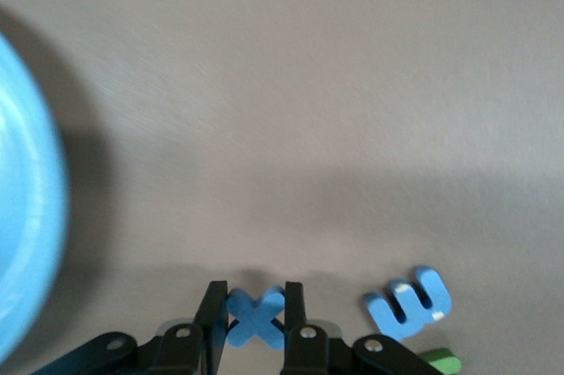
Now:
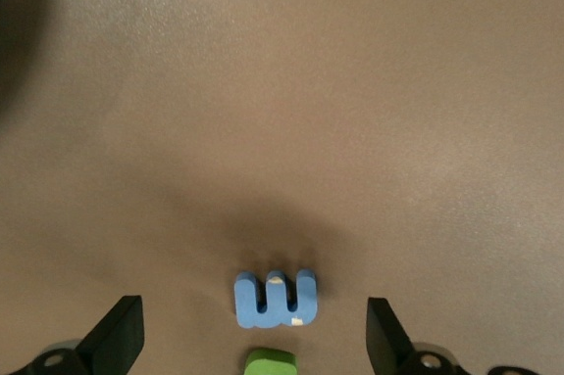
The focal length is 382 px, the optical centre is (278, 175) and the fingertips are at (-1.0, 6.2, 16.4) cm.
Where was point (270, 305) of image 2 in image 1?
[408, 312]
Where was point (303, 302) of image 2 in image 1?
[434, 294]
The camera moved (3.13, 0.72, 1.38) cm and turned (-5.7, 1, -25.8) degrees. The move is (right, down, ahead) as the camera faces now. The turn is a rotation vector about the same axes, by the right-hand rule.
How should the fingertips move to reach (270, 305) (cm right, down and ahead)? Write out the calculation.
In image 1: (408, 312)
Lens distortion: small
Without the rotation = (408, 312) rotated by (5.7, -1, 25.8) degrees = (335, 310)
Disparity in x = 335 - 270 = 65 px
Pixels from centre = 335 - 278 = 57 px
Depth = (focal length × move right - pixels from centre × move ahead) / disparity = (382 × 3.13 - 57 × 1.38) / 65 = (1195.66 - 78.66) / 65 = 1117 / 65 = 17.2 cm
Right of the camera = (x - centre x) × depth / focal length = (270 - 278) × 17.2 / 382 = -0.4 cm
Down from the camera = (y - centre y) × depth / focal length = (305 - 175) × 17.2 / 382 = 5.9 cm
From the fingertips = (right, down, depth) - fingertips = (-0.4, 5.9, 17.2) - (-1.0, 6.2, 16.4) = (0.6, -0.3, 0.8) cm
Would closing now pinch that exact spot? maybe
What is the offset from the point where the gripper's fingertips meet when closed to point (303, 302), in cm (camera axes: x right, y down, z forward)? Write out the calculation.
In image 1: (434, 294)
Lens distortion: small
Without the rotation = (434, 294) rotated by (5.7, -1, 25.8) degrees = (365, 306)
Disparity in x = 365 - 303 = 62 px
Pixels from centre = 365 - 278 = 87 px
Depth = (focal length × move right - pixels from centre × move ahead) / disparity = (382 × 3.13 - 87 × 1.38) / 62 = (1195.66 - 120.06) / 62 = 1075.6 / 62 = 17.3 cm
Right of the camera = (x - centre x) × depth / focal length = (303 - 278) × 17.3 / 382 = 1.1 cm
Down from the camera = (y - centre y) × depth / focal length = (302 - 175) × 17.3 / 382 = 5.8 cm
From the fingertips = (right, down, depth) - fingertips = (1.1, 5.8, 17.3) - (-1.0, 6.2, 16.4) = (2.1, -0.4, 0.9) cm
Would closing now pinch that exact spot? maybe
